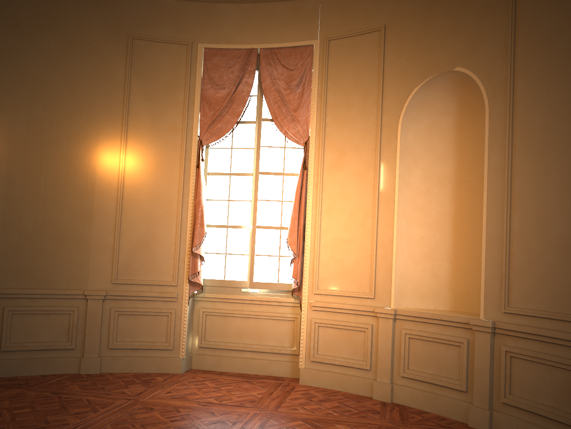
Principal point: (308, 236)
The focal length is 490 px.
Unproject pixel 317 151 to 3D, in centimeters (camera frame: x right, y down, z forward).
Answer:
(10, -93, 540)

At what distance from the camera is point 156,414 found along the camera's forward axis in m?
4.05

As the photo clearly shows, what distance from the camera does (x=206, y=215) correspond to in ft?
18.5

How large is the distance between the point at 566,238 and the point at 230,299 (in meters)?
3.59

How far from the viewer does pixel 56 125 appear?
531 cm

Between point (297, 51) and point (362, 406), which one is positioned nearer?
point (362, 406)

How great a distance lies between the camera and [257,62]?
5691 millimetres

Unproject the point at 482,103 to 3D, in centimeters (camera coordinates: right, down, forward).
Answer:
(165, -126, 468)

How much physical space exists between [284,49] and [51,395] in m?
4.27

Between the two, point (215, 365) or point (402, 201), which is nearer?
point (402, 201)

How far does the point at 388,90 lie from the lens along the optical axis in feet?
16.5

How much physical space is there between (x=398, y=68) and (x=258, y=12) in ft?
6.17

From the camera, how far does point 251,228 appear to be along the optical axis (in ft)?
18.9

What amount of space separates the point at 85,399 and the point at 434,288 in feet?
11.2

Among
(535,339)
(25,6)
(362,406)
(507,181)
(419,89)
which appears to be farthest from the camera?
(25,6)

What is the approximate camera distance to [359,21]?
5.29m

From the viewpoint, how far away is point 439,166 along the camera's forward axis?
16.5ft

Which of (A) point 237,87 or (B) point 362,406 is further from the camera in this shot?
(A) point 237,87

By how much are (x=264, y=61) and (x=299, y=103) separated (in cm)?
68

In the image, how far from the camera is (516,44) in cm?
407

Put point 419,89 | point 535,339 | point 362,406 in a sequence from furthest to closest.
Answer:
point 419,89 > point 362,406 > point 535,339

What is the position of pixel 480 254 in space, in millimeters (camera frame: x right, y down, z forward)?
(1627, 166, 4675)

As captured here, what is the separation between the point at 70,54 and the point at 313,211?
10.4ft
